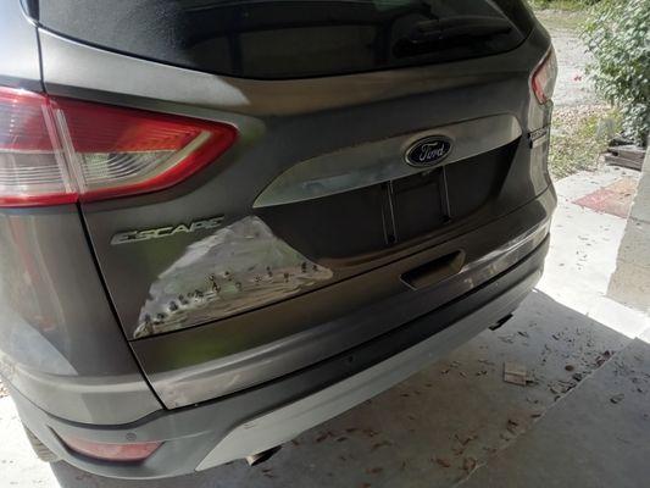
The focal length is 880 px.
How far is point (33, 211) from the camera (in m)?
2.091
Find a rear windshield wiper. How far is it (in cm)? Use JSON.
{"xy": [457, 28], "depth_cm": 256.0}
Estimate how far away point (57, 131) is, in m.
2.038
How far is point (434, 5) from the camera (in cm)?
263.1
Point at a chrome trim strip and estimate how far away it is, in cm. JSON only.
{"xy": [383, 161], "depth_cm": 234.0}
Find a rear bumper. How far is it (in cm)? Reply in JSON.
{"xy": [294, 391], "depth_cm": 233.6}
